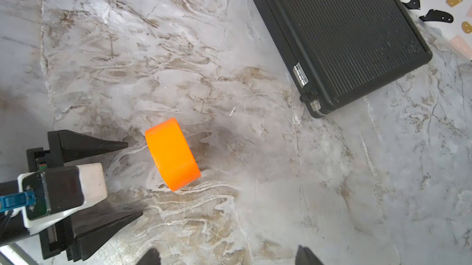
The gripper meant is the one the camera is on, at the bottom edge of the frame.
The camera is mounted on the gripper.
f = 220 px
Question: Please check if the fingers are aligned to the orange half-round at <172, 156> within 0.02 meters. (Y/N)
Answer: N.

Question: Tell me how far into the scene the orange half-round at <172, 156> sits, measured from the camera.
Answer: 0.201 meters.

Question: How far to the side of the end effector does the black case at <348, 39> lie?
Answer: Right: 0.176 meters.

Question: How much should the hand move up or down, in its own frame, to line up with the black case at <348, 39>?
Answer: Up: 0.057 meters.

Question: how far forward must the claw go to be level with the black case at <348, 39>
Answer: 0.299 meters.

